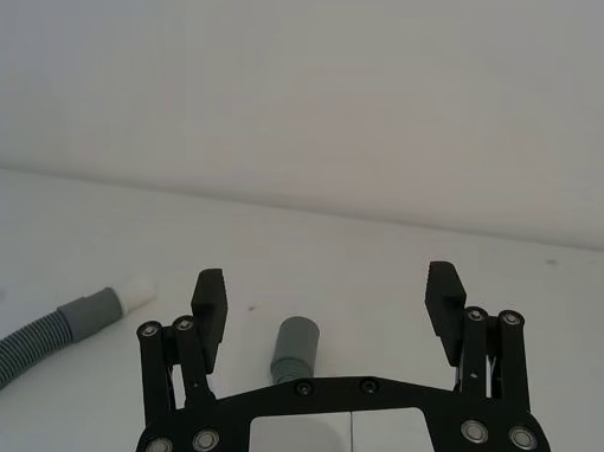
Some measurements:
Who's closer to the camera, the spot at <283, 191> or the spot at <218, 406>? Reply in plain English.
=> Comparing the spot at <283, 191> with the spot at <218, 406>, the nearer to the camera is the spot at <218, 406>.
At what distance from the camera does the spot at <220, 304> appear, in cm? Reply in plain English.
=> Relative to the camera, the spot at <220, 304> sits at a depth of 16.1 cm.
how far away is the spot at <339, 420> from the camera in this shot
(Unit: cm) Reply in plain English.
=> The photo places the spot at <339, 420> at a depth of 10.7 cm.
Is the spot at <173, 78> further away from the camera than the spot at <6, 421>?
=> yes
For this image, is the spot at <37, 44> less than 88 cm away from the camera?
=> yes
Find the distance between the spot at <173, 78> and the spot at <6, 421>. (Unit: cm) Reply in plain English.
=> In the real scene, the spot at <173, 78> and the spot at <6, 421> are separated by 32.1 cm, point to point.
Determine the distance from the spot at <283, 191> to the spot at <339, 420>. (Unit: cm) Reply in plain English.
=> The distance separating the spot at <283, 191> and the spot at <339, 420> is roughly 39.5 cm.
